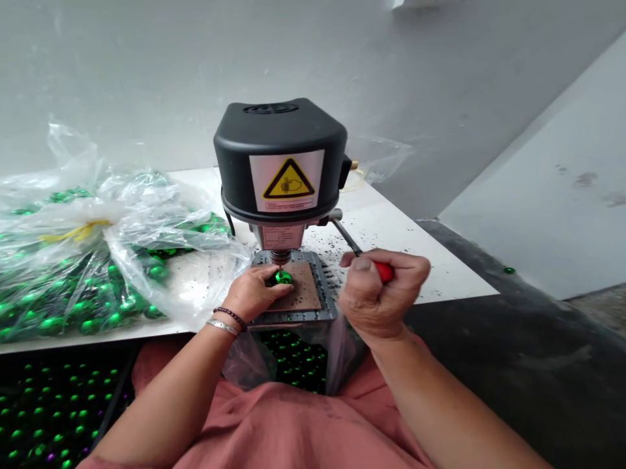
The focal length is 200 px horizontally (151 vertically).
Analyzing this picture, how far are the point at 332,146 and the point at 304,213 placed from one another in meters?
0.054

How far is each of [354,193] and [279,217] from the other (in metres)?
0.576

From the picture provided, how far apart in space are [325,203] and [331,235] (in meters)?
0.369

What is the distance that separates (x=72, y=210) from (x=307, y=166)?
1.288 ft

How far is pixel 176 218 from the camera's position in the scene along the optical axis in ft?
1.007

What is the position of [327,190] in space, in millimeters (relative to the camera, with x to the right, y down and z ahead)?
(9, -39, 144)

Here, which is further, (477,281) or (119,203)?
(477,281)

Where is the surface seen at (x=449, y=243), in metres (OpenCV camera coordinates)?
(0.841, 0.074, 1.546)

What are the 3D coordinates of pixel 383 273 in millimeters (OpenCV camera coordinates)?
(57, 43, 189)

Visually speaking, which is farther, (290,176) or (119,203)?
(119,203)

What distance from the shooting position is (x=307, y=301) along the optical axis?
13.21 inches

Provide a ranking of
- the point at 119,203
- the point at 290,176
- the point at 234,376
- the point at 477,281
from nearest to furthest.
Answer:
the point at 290,176
the point at 119,203
the point at 234,376
the point at 477,281

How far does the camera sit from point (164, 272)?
355mm

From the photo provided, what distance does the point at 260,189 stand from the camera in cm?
11.7

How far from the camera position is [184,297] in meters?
0.337

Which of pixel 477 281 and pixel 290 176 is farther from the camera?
pixel 477 281

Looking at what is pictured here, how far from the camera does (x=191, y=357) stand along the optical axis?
196 millimetres

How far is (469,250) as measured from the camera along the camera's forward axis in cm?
151.0

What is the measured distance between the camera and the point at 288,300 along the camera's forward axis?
0.328m

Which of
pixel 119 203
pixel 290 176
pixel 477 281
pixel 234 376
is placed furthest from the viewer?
pixel 477 281

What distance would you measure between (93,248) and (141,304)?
6.41 inches

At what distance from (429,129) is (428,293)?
92.0 cm

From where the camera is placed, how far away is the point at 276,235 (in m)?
0.193
